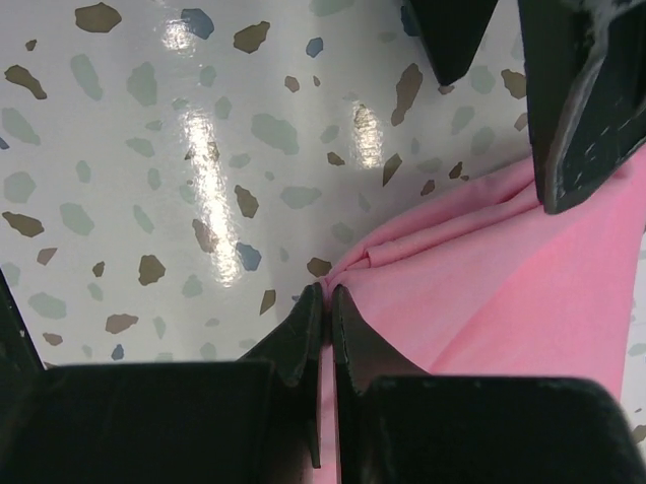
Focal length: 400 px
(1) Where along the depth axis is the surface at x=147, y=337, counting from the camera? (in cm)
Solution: It's roughly 24.4cm from the lens.
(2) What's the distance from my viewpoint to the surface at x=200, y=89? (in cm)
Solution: Maybe 20.1cm.
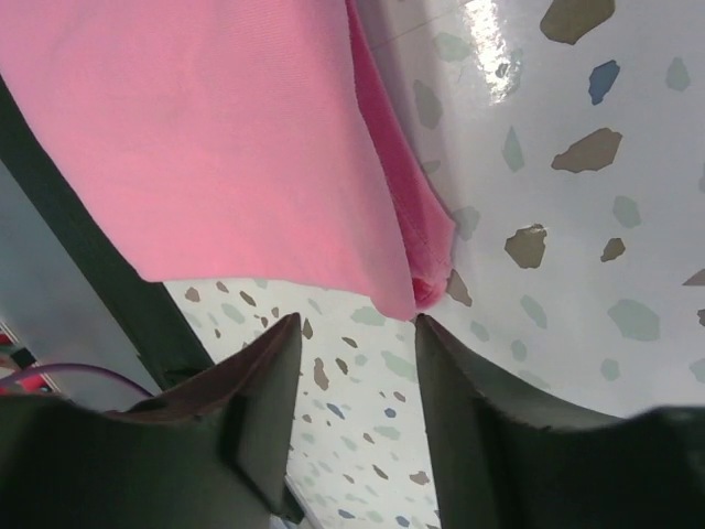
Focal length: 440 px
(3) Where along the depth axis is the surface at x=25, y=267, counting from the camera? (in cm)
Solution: It's roughly 46.3cm from the lens.
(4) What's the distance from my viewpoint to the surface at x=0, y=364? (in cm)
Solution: Maybe 72.4cm.
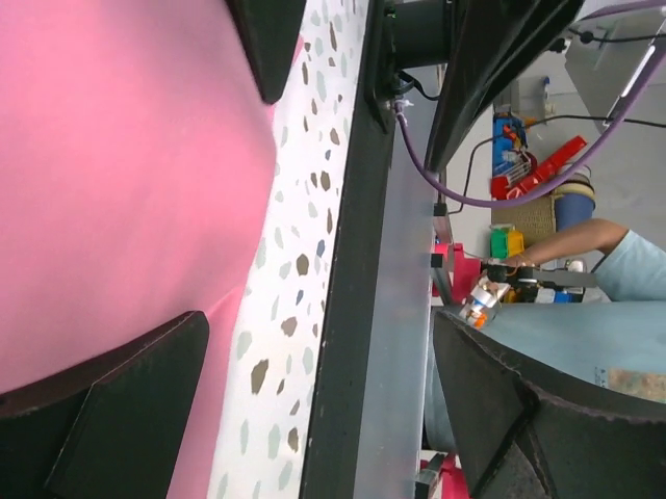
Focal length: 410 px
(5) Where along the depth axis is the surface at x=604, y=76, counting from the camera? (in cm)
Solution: It's roughly 74.2cm from the lens.
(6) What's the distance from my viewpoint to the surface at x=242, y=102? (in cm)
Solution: Maybe 17.4cm.
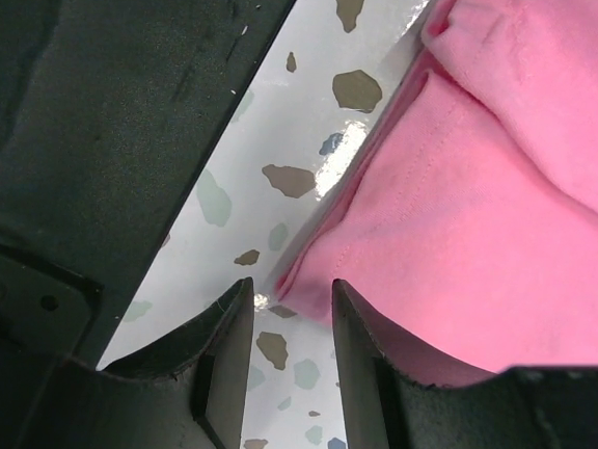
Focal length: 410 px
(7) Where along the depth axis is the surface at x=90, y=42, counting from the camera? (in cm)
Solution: It's roughly 13.5cm from the lens.
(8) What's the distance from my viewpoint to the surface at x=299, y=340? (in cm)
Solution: Maybe 17.7cm.
